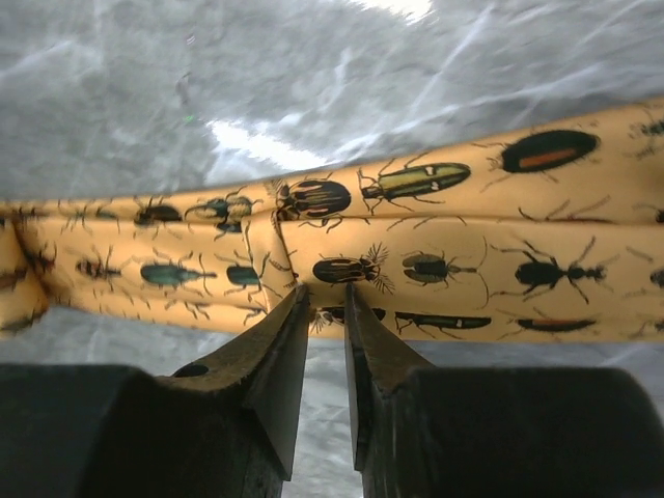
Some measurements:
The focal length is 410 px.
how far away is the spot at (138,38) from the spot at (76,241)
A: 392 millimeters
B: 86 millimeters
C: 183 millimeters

B

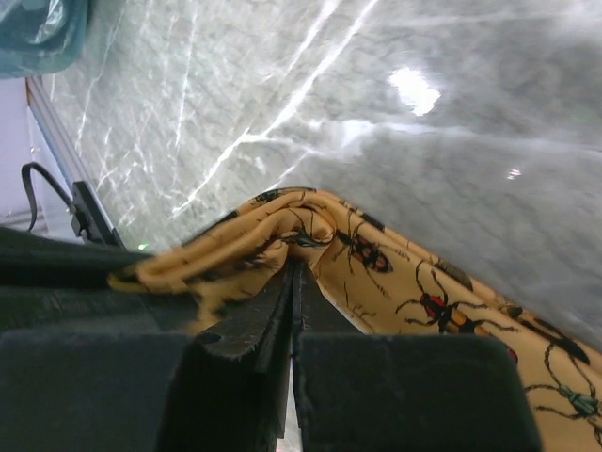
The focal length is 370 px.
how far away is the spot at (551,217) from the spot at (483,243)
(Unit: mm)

19 millimeters

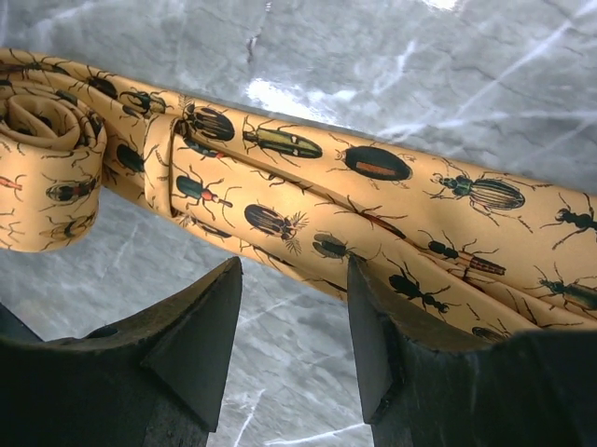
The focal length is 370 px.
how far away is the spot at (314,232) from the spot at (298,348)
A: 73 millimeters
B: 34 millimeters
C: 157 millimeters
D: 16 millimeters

A

